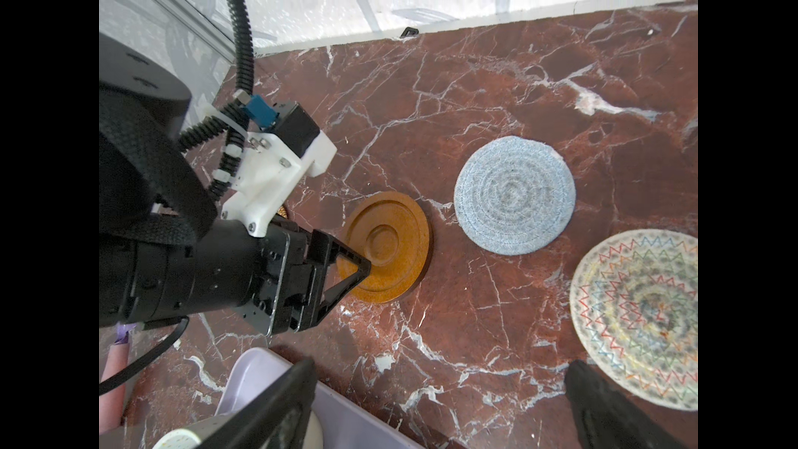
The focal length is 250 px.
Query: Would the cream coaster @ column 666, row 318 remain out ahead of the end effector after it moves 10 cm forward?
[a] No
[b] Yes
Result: [a]
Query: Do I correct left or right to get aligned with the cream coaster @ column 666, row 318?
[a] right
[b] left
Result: [a]
